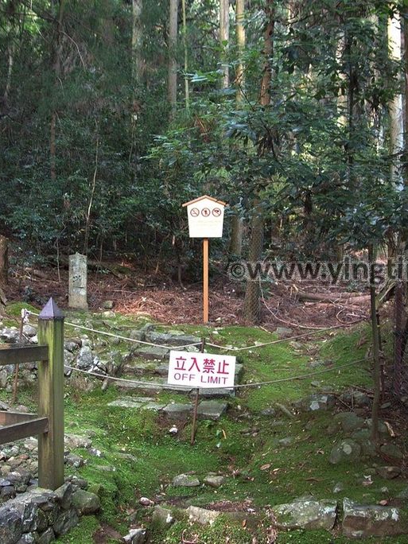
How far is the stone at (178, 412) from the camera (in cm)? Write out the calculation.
Edge pixels: (160, 409), (192, 412)
Actual span ≈ 35.9 cm
Span in the image = √((192 − 160)² + (412 − 409)²) = 32 px
Focal length ≈ 580 px
Depth = focal length × actual span / span in the image = 580 × 35.9 / 32 = 650.7 cm
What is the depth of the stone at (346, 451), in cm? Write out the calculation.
Edge pixels: (330, 451), (360, 451)
Actual span ≈ 27.5 cm
Span in the image = 360 − 330 = 30 px
Depth = focal length × actual span / span in the image = 580 × 27.5 / 30 = 531.7 cm
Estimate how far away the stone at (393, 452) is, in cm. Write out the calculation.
Edge pixels: (378, 451), (403, 452)
Actual span ≈ 22.1 cm
Span in the image = √((403 − 378)² + (452 − 451)²) = 25 px
Depth = focal length × actual span / span in the image = 580 × 22.1 / 25 = 512.7 cm
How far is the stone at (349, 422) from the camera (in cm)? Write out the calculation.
Edge pixels: (335, 421), (364, 421)
Actual span ≈ 28.8 cm
Span in the image = 364 − 335 = 29 px
Depth = focal length × actual span / span in the image = 580 × 28.8 / 29 = 576.0 cm
